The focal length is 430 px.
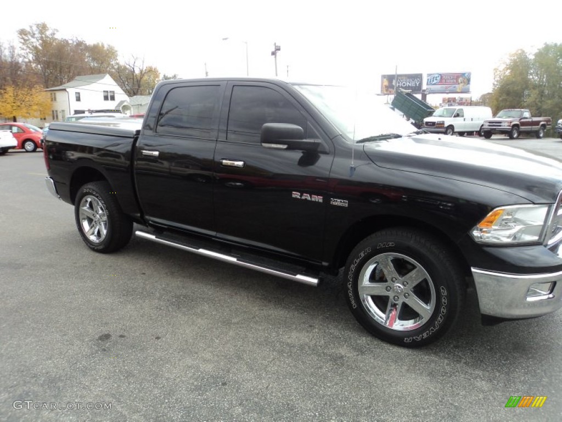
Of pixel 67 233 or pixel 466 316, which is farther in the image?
pixel 67 233

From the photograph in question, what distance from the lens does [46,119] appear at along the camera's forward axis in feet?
236

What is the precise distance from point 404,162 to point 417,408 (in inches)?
60.8

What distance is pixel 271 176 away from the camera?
3414mm

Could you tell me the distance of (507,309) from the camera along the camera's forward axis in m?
2.64

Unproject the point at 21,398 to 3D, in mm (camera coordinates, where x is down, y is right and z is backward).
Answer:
(1114, -1546, -2541)

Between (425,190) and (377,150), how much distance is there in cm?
51

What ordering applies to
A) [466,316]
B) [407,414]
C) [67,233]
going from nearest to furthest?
1. [407,414]
2. [466,316]
3. [67,233]

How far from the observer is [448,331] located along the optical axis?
2893 millimetres

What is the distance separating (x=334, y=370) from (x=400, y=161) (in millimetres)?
1477

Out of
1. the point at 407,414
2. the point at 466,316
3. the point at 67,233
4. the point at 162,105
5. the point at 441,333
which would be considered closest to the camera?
the point at 407,414

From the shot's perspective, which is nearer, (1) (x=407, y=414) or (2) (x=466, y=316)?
(1) (x=407, y=414)

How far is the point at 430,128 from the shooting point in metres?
27.0

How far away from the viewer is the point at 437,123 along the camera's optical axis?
1062 inches

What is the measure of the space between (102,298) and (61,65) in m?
83.1

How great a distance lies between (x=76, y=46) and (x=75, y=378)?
289 feet

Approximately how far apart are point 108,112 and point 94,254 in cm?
2400

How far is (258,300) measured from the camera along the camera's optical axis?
3861 millimetres

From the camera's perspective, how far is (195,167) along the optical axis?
3885mm

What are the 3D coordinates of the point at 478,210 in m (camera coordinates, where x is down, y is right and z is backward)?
(0.00, 1.20, -2.60)

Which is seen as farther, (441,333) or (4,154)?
(4,154)

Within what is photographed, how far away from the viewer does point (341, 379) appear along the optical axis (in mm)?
2705

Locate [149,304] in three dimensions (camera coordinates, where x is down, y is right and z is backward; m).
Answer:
(0.83, -1.17, -3.79)
